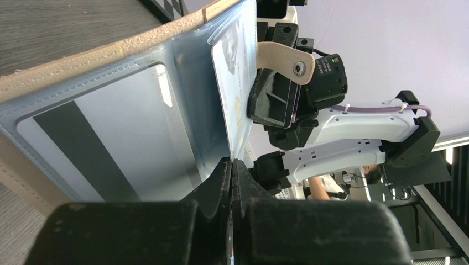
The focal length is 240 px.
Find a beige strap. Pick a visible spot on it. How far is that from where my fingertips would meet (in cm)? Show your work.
Where the fingertips would meet: at (229, 162), depth ≈ 14.9 cm
Beige strap: at (280, 58), depth ≈ 18.7 cm
Ahead = object depth − fingertip depth = 18.7 − 14.9 = 3.8 cm
Right of the fingertips ≈ 3.9 cm
Down from the fingertips ≈ -7.7 cm
Straight-line distance = √(ahead² + right² + down²) = √(3.8² + 3.9² + (-7.7)²) = 9.4 cm
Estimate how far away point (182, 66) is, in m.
0.110
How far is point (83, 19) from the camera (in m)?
0.285
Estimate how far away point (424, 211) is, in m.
4.290
